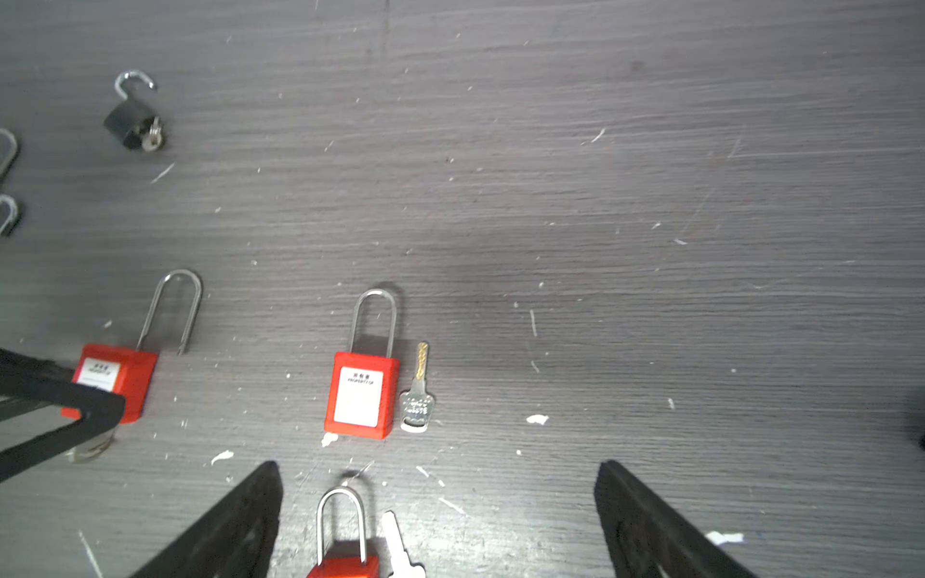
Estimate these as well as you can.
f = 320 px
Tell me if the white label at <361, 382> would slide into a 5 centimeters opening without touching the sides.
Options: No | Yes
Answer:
Yes
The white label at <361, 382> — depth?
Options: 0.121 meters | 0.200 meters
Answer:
0.200 meters
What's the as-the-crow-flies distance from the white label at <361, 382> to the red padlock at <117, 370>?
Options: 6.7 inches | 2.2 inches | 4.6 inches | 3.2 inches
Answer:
6.7 inches
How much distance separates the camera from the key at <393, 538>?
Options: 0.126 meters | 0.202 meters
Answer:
0.202 meters
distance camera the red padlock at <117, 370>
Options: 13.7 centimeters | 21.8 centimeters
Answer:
21.8 centimeters
